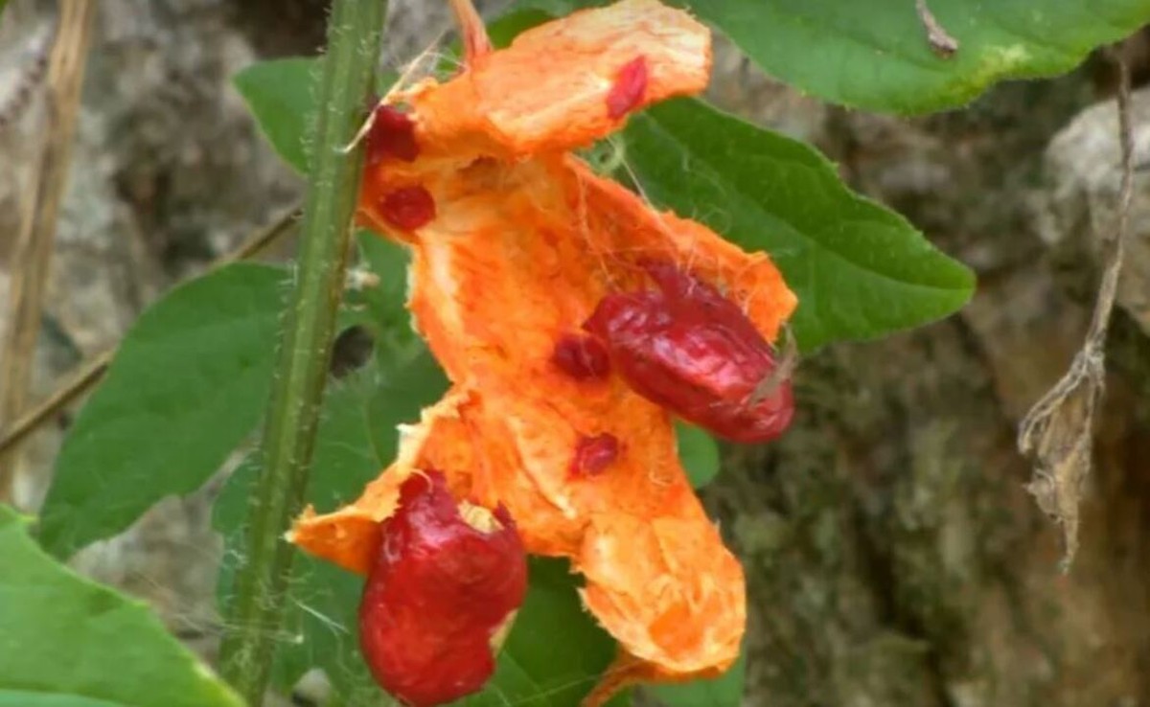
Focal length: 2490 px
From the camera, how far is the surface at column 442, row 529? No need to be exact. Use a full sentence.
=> The z-distance from the camera to the surface at column 442, row 529 is 133 millimeters.
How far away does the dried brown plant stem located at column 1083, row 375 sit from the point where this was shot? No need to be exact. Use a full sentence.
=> Relative to the camera, the dried brown plant stem located at column 1083, row 375 sits at a depth of 164 millimeters.
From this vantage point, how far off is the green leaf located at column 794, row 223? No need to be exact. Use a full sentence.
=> Measured from the camera, the green leaf located at column 794, row 223 is 159 millimeters away.
